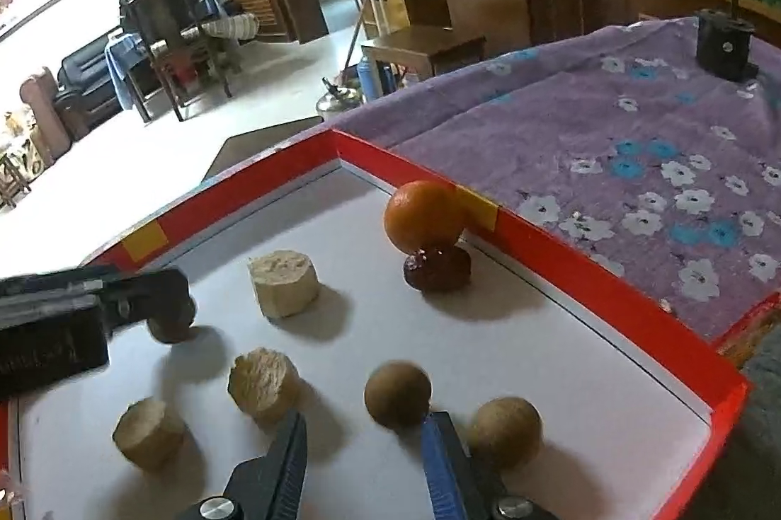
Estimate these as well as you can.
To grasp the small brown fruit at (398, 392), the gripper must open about 21 mm.
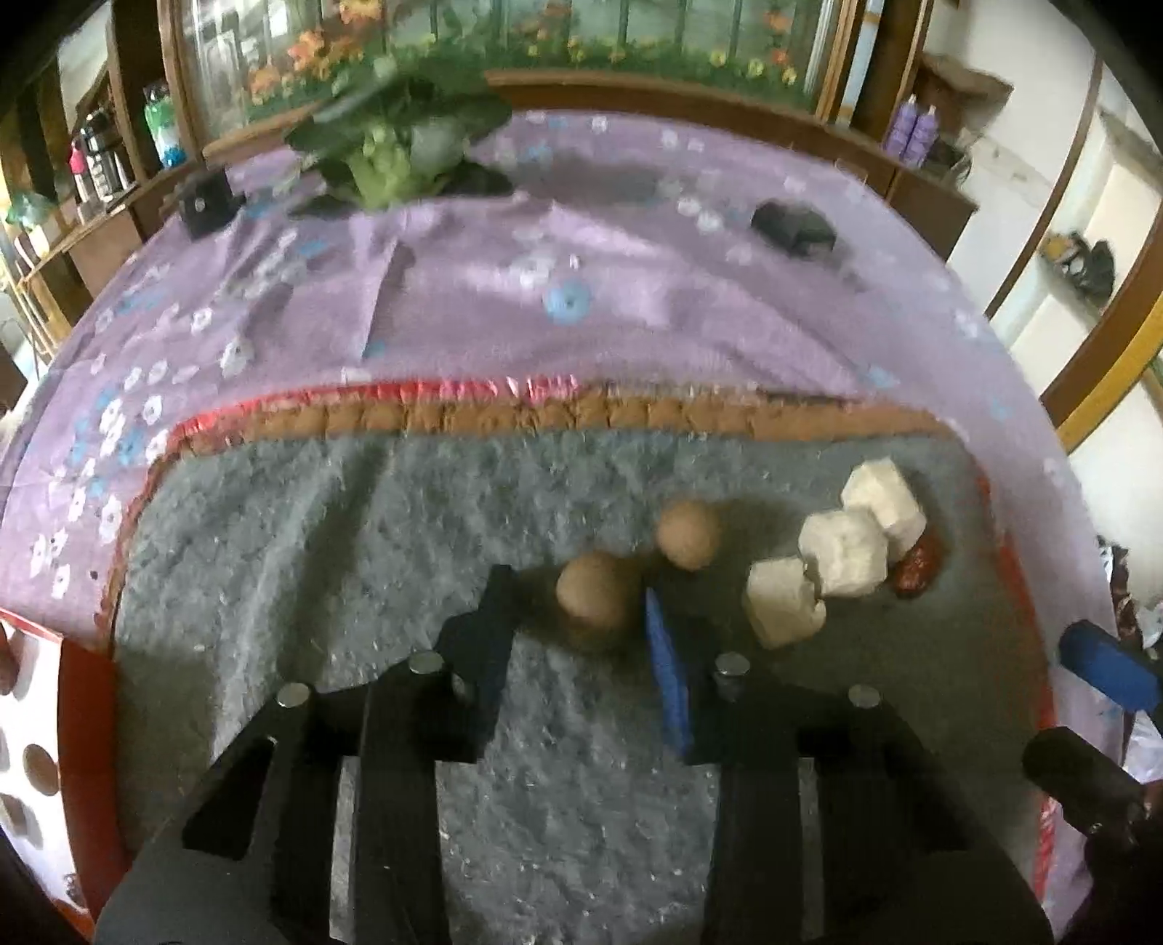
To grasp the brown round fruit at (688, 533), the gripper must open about 18 mm.
